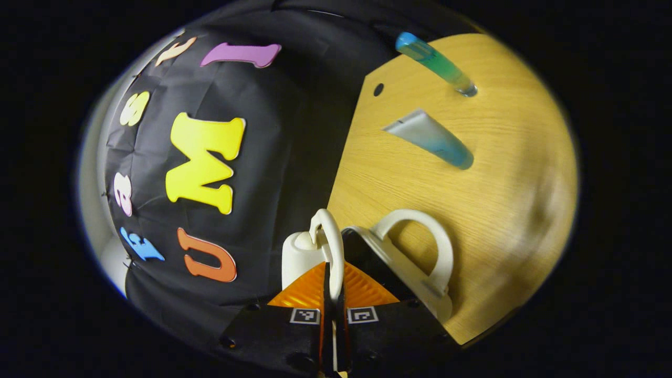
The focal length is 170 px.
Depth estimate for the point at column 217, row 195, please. Around 0.448 m
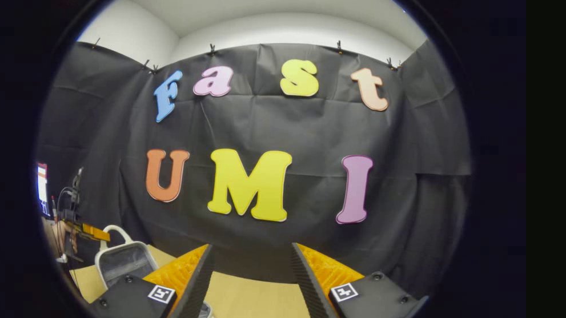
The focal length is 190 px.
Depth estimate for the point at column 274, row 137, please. Around 0.794 m
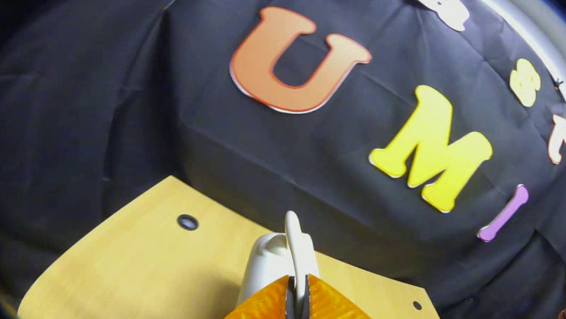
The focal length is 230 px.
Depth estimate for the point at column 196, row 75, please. Around 0.491 m
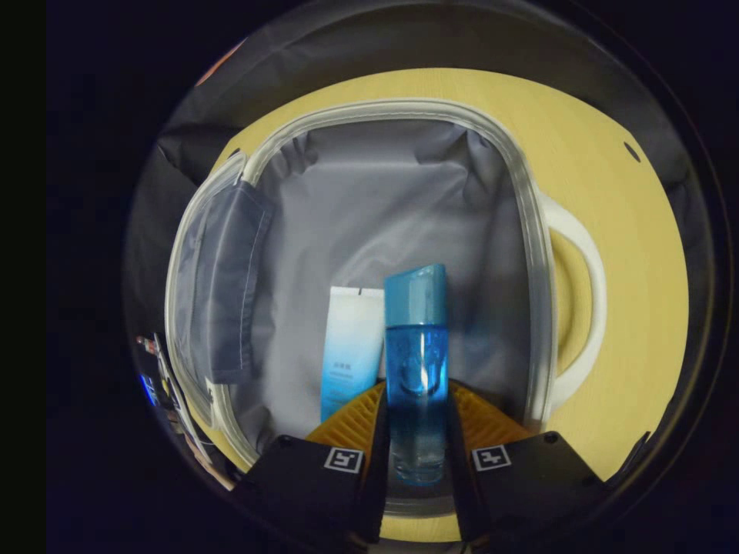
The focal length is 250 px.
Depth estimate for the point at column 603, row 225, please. Around 0.195 m
